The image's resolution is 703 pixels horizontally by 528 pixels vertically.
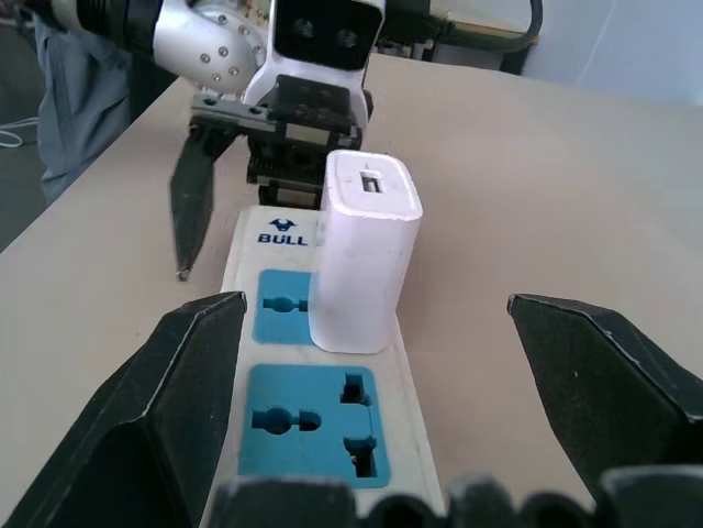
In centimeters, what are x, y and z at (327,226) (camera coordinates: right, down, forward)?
(-0.5, -1.0, 11.7)

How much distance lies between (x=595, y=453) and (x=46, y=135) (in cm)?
120.6

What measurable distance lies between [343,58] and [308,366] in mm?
139

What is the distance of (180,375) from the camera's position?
6.4cm

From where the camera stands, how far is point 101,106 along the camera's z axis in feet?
3.145

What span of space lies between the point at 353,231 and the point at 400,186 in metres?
0.024

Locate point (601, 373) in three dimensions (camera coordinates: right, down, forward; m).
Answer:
(0.042, 0.018, 0.070)

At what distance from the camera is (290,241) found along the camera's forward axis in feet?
0.565

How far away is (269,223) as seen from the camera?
0.581ft

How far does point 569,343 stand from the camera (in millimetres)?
79

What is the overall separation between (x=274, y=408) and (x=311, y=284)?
0.136 ft

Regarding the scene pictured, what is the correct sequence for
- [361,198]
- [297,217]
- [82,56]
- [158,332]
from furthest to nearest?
[82,56] > [297,217] > [361,198] > [158,332]

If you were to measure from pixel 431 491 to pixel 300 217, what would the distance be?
113mm

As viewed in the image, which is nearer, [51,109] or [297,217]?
[297,217]

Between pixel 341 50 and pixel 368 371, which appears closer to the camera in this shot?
pixel 368 371

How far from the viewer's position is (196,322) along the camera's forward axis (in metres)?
0.074

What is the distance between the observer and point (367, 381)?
5.05 inches

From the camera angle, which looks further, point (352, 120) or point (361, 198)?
point (352, 120)

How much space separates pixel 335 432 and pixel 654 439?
0.236 feet

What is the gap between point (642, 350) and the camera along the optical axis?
2.65 inches

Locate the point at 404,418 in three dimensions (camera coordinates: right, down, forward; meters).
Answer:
(0.017, 0.044, 0.124)

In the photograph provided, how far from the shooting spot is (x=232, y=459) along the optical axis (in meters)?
0.092

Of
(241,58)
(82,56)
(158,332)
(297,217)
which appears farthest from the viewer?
(82,56)
